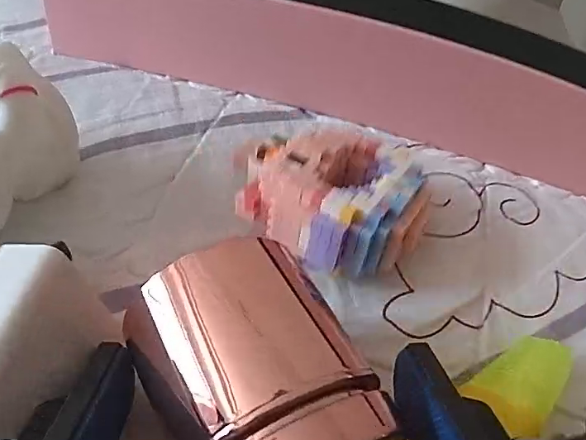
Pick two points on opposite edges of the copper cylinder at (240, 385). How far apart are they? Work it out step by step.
Real size ≈ 4.0 cm
Opposite edges: (164, 421), (347, 336)
Size in the image = sqrt((347 - 164)^2 + (421 - 336)^2) = 202 px
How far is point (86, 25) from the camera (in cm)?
21.5
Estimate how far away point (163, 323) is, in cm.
10.1
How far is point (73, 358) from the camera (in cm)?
10.6
